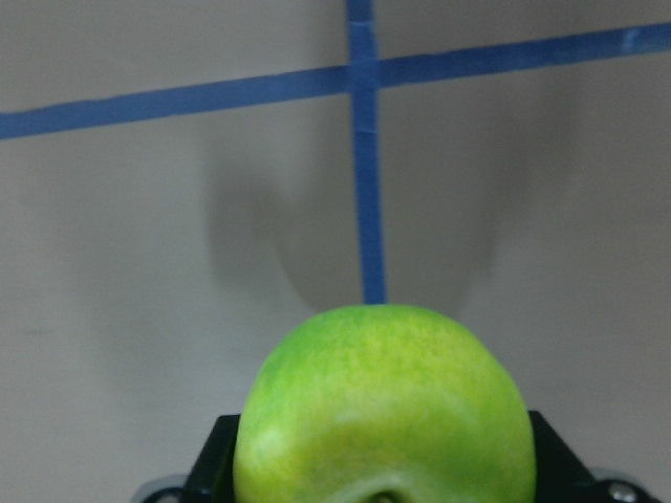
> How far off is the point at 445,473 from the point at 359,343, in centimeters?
3.8 cm.
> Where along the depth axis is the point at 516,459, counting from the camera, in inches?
4.9 in.
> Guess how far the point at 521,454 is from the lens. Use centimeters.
12.6 cm.
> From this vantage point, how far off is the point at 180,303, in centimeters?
21.4 cm.
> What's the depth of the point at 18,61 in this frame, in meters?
0.178 m.
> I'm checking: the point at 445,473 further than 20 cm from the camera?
No.
